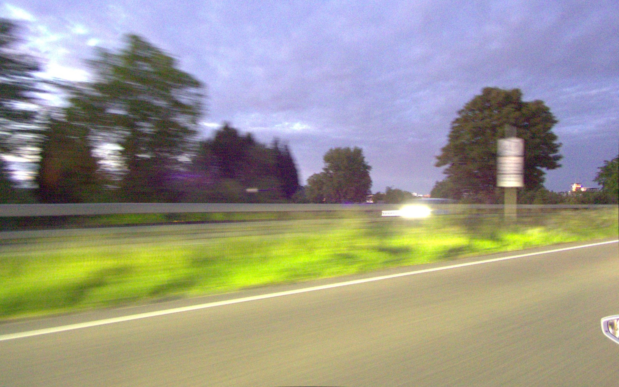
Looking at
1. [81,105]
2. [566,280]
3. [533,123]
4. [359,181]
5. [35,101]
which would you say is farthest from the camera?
[359,181]

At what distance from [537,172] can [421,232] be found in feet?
111

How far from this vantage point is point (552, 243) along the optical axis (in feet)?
33.4

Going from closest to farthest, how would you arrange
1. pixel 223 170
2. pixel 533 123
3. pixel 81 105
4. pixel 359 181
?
pixel 81 105 → pixel 223 170 → pixel 533 123 → pixel 359 181

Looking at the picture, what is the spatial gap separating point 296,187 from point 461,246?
22077 mm

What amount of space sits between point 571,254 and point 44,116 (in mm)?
21772

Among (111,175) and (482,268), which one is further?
(111,175)

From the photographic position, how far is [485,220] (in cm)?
1107

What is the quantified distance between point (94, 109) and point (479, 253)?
61.7 feet

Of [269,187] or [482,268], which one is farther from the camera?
[269,187]

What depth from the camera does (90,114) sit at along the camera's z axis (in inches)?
611

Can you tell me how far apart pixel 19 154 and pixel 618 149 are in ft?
278

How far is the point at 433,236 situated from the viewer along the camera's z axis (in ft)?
27.8

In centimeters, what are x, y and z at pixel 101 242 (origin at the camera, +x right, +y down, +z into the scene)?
(-365, 78, 552)

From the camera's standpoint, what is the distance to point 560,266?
22.8 ft

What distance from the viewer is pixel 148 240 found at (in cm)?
607

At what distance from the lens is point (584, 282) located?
18.6 feet

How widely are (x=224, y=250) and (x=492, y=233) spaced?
8.45 meters

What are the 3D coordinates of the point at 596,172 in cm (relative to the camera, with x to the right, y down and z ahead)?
(5774, -450, 6448)

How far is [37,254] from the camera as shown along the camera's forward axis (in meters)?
5.15

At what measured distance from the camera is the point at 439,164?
1486 inches

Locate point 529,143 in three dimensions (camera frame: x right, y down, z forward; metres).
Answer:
(21.71, -5.01, 31.60)
